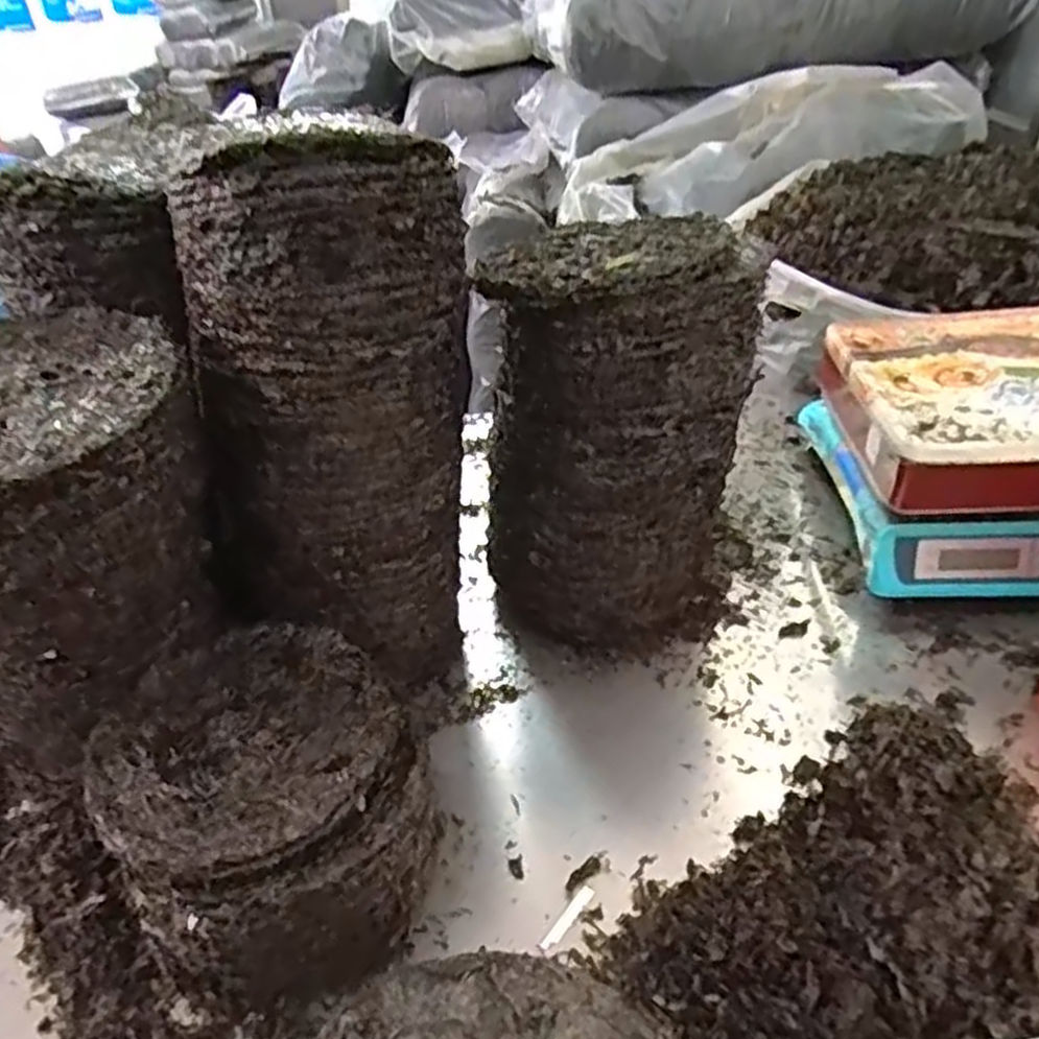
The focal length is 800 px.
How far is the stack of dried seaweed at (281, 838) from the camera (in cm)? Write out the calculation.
Endpoints: (192, 652), (352, 985)
Physical size ≈ 25.3 cm
Size in pixels = √((352 − 192)² + (985 − 652)²) = 369 px
Distance from the camera = focal length × physical size ÷ size in pixels = 800 × 25.3 ÷ 369 = 54.9 cm
